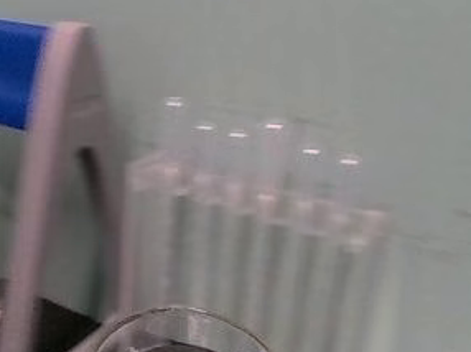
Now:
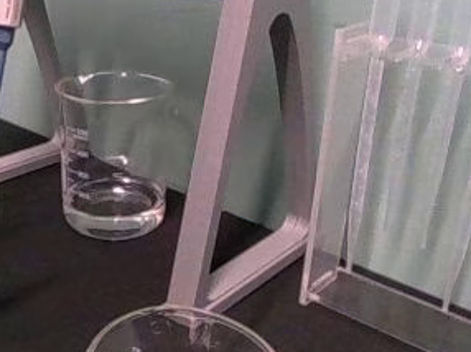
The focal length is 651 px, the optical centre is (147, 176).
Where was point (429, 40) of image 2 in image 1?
[208, 176]
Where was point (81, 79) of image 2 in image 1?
out of view
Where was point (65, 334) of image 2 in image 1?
out of view
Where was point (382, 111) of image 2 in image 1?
[183, 225]
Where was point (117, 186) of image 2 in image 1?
out of view
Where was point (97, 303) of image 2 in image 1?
out of view
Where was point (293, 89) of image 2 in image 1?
[105, 206]
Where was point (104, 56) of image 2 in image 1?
out of view
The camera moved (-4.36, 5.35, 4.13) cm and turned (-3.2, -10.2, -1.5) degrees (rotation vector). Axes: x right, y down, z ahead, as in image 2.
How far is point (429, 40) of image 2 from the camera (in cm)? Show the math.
In image 1: (208, 176)
Lens distortion: small
Without the rotation = (208, 176) rotated by (3.2, 10.2, 1.5) degrees = (329, 142)
Parallax in y = 142 - 40 = 102 px
Pixels from centre = 142 - 176 = -34 px
Depth = (focal length * move down - pixels from centre * move ahead) / parallax = (651 * 5.35 - (-34) * 4.13) / 102 = (3482.85 - (-140.42)) / 102 = 3623.27 / 102 = 35.5 cm
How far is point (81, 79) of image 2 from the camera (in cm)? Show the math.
In image 1: out of view, so can't triangulate
Estimated depth: about 54.8 cm
